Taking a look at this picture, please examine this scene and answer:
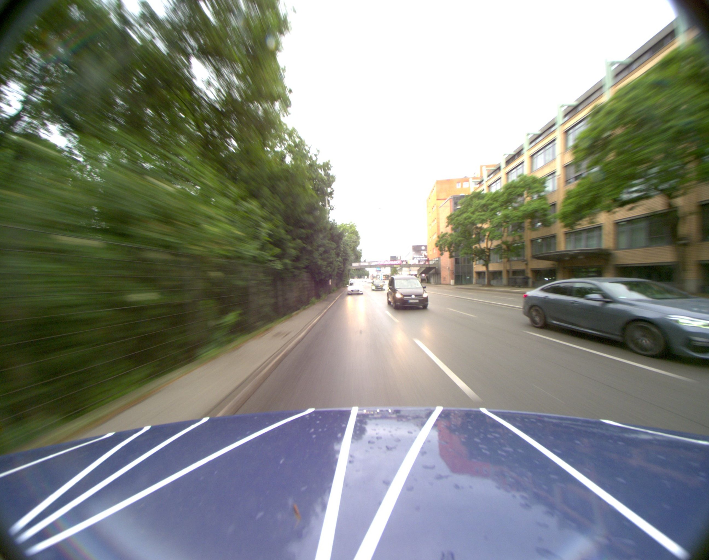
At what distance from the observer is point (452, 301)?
16.8 metres

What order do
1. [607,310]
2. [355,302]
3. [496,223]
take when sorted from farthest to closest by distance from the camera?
1. [496,223]
2. [355,302]
3. [607,310]

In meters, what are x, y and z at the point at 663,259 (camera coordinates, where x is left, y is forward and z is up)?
(-25.04, 20.28, 1.85)

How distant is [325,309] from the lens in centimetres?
1321

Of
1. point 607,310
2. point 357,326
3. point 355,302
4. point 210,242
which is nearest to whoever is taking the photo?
point 210,242

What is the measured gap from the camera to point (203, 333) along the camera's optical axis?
4.91m

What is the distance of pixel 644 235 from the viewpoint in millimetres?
22221

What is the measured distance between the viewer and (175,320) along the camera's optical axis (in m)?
5.27

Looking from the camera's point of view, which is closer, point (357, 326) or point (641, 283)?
point (357, 326)

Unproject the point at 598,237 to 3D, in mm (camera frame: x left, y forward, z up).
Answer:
(-25299, 25933, 4727)

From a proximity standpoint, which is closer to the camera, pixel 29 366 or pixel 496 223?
pixel 29 366

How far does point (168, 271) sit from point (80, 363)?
1.67 m

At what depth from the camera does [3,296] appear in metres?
2.53

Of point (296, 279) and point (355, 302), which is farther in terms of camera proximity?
point (355, 302)

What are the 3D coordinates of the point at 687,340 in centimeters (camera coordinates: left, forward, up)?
(-623, 467, -109)

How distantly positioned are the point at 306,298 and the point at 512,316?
33.0 feet

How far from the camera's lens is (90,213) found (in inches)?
128

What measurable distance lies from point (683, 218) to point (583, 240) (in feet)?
31.0

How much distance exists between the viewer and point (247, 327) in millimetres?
8257

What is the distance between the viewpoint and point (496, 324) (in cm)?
871

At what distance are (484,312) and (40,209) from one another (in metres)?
13.4

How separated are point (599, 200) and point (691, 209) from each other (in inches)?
379

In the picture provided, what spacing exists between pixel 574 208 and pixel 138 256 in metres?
23.4
